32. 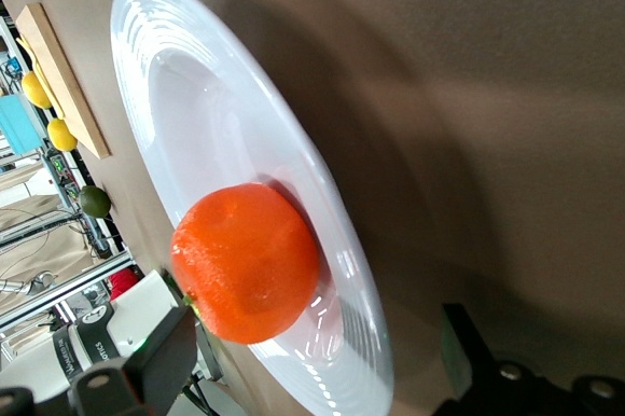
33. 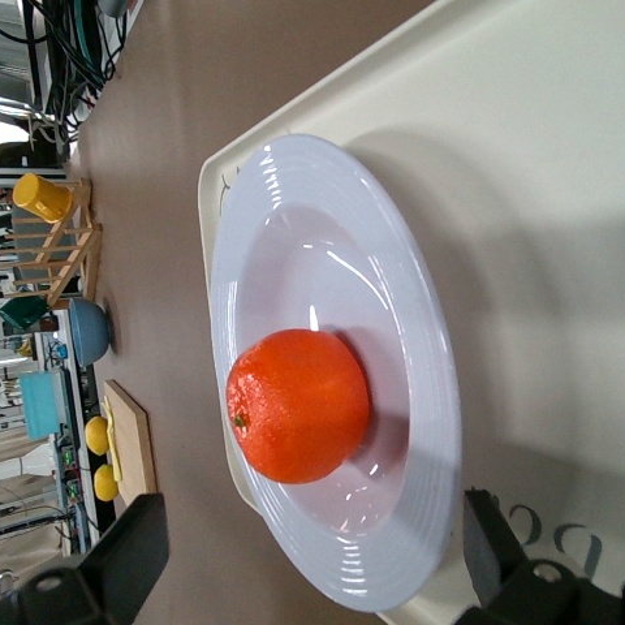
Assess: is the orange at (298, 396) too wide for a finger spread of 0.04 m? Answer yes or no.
yes
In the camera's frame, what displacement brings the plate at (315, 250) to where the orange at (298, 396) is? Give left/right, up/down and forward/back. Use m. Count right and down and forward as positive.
[-0.004, +0.069, -0.044]
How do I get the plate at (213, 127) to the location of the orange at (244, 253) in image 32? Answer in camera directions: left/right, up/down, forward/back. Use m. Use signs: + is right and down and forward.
[+0.029, +0.056, -0.050]
